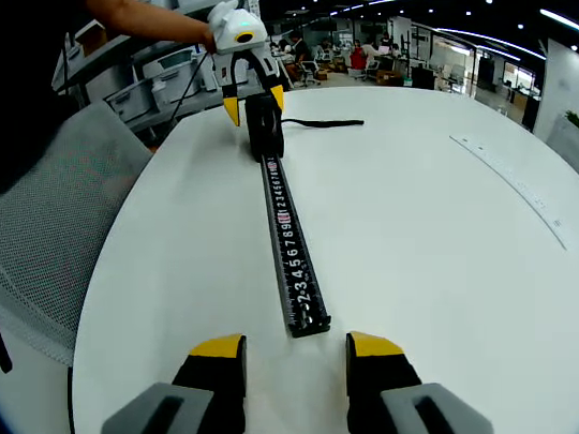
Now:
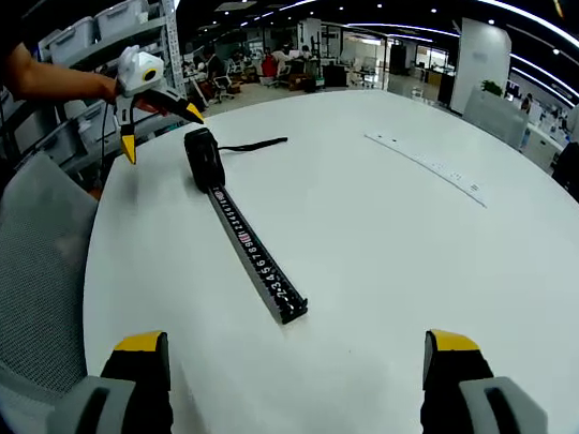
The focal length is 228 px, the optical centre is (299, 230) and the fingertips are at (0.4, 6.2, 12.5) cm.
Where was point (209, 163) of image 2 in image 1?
[268, 129]
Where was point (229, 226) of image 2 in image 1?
[271, 201]
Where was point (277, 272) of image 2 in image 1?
[307, 269]
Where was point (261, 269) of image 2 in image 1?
[289, 260]
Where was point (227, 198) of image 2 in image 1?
[280, 171]
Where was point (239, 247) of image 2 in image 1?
[274, 227]
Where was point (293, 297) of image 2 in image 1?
[316, 308]
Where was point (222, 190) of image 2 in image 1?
[277, 161]
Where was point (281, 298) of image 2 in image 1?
[301, 304]
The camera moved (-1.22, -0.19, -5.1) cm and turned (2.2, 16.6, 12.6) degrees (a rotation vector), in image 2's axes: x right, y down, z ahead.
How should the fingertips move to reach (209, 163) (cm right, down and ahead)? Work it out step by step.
Match in image 1: (268, 129)
Lens distortion: too large to triangulate
Depth by eye ≈ 29.8 cm
Right of the camera ≈ -12.8 cm
Down from the camera ≈ -9.6 cm
Offset = (right, down, depth) - fingertips = (-12.8, -9.6, 29.8) - (0.4, 6.2, 12.5) = (-13.2, -15.8, 17.3) cm
Between the fingers? no
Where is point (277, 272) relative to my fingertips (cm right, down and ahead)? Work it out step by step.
Match in image 1: (307, 269)
Lens distortion: small
With the camera's turn undone = (307, 269) rotated by (-2.2, -16.6, -12.6) degrees = (250, 284)
Disparity in x = 250 - 277 = -27 px
Pixels from centre = 250 - 299 = -49 px
Depth = (focal length * move right - pixels from centre * move ahead) / disparity = (228 * (-1.22) - (-49) * (-5.1)) / (-27) = (-278.16 - 249.9) / (-27) = -528.06 / (-27) = 19.6 cm
Right of the camera = (x - centre x) * depth / focal length = (277 - 299) * 19.6 / 228 = -1.9 cm
Down from the camera = (y - centre y) * depth / focal length = (272 - 230) * 19.6 / 228 = 3.6 cm
Offset = (right, down, depth) - fingertips = (-1.9, 3.6, 19.6) - (0.4, 6.2, 12.5) = (-2.3, -2.6, 7.1) cm
Between the fingers? no
